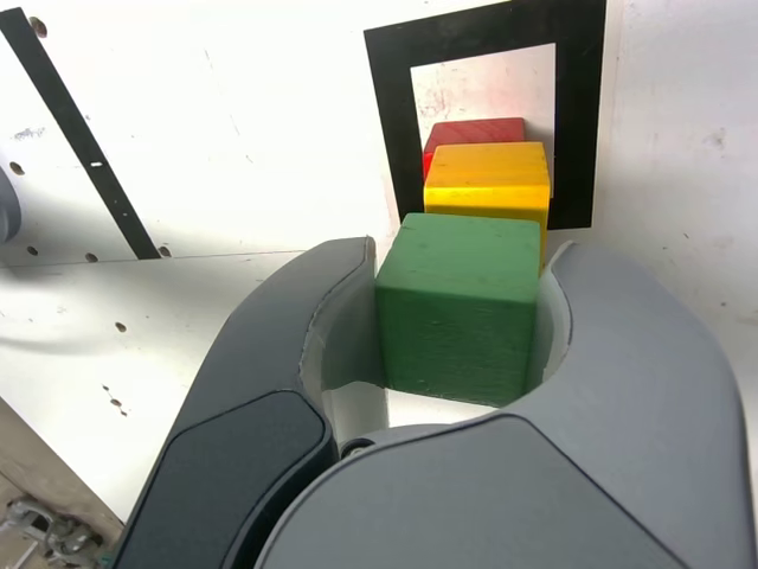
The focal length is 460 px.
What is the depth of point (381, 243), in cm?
26.6
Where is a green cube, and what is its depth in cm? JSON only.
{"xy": [456, 281], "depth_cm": 11.1}
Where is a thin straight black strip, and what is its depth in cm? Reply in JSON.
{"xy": [124, 216], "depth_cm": 29.7}
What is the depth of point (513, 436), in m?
0.06
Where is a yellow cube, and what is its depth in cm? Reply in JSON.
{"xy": [482, 180], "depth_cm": 15.1}
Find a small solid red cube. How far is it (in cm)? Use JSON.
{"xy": [488, 129], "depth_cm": 20.8}
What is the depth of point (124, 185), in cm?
28.2
